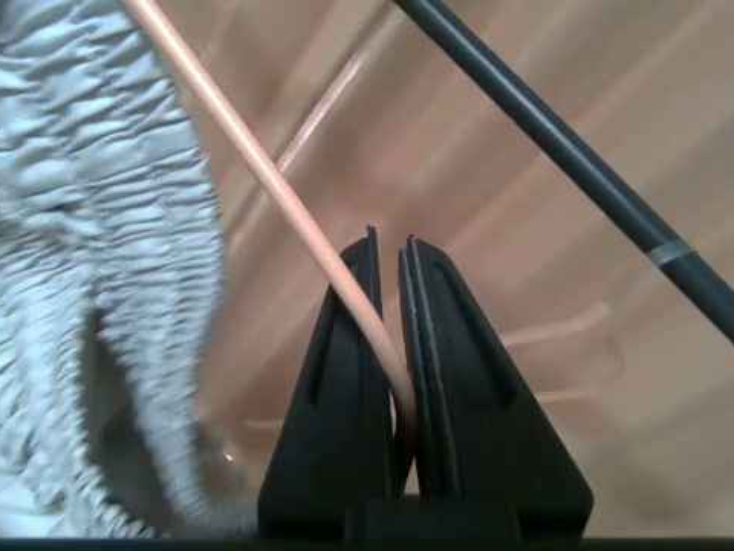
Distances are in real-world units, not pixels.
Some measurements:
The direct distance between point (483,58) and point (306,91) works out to 16 inches.
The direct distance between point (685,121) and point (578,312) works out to 9 inches.
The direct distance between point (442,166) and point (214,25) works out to 15 inches.
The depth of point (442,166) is 24 inches.
